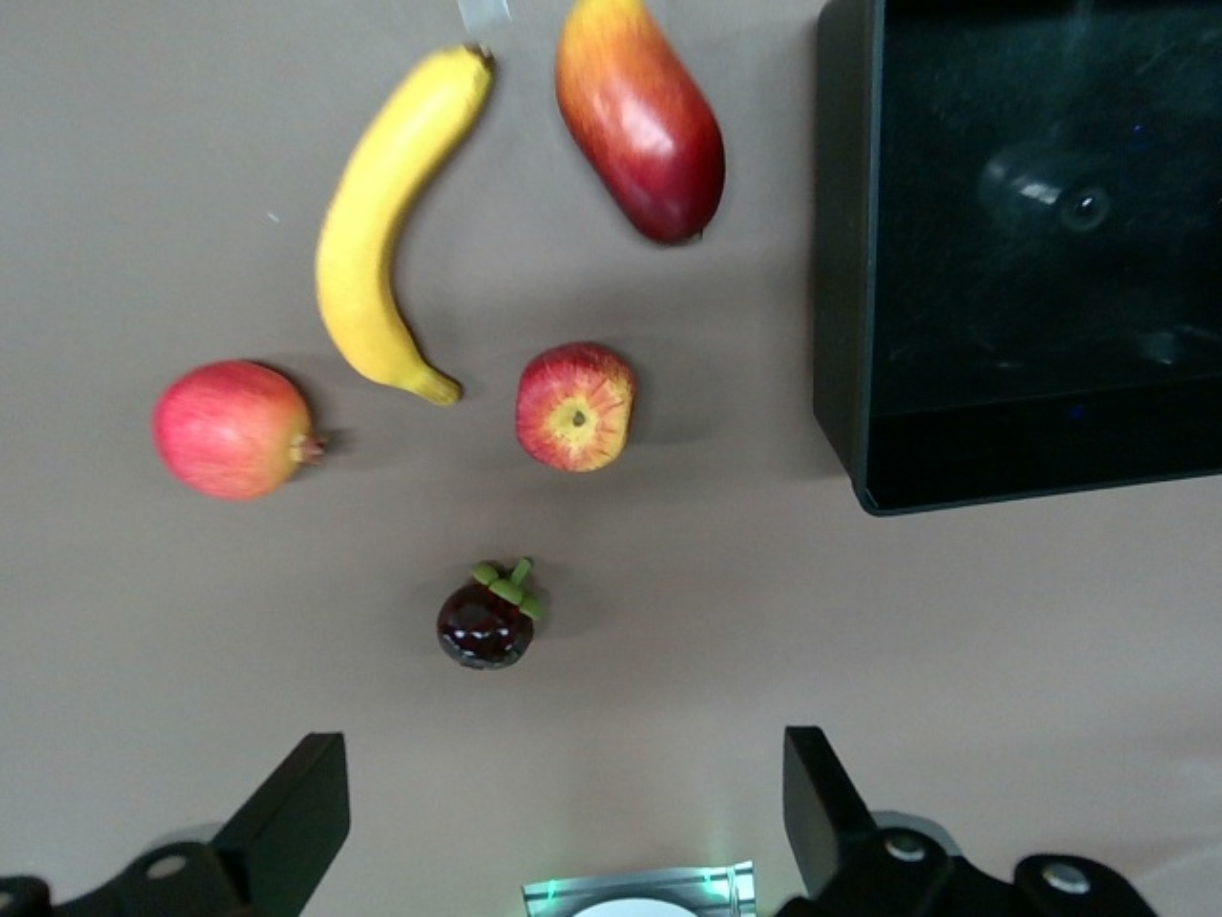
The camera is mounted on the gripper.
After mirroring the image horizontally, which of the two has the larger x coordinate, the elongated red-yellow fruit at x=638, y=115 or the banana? the banana
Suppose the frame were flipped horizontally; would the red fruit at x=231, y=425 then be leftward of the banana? no
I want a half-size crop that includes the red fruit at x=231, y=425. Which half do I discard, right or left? right
